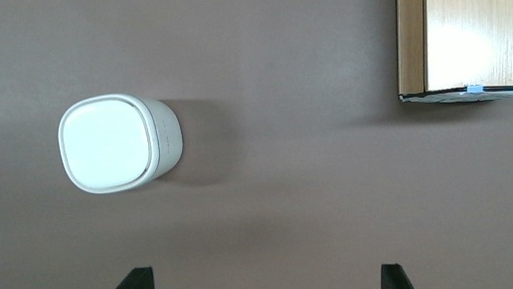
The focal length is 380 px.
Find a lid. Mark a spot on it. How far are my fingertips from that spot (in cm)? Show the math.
Where the fingertips would meet: pixel (271, 262), depth ≈ 15.5 cm
Lid: pixel (104, 144), depth ≈ 51.1 cm
Ahead = object depth − fingertip depth = 51.1 − 15.5 = 35.6 cm
Right of the fingertips ≈ -24.6 cm
Down from the fingertips ≈ -3.5 cm
Total distance = √(ahead² + right² + down²) = √(35.6² + (-24.6)² + (-3.5)²) = 43.4 cm
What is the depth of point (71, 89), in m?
0.636
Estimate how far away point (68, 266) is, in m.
0.659
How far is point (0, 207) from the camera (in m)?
0.655
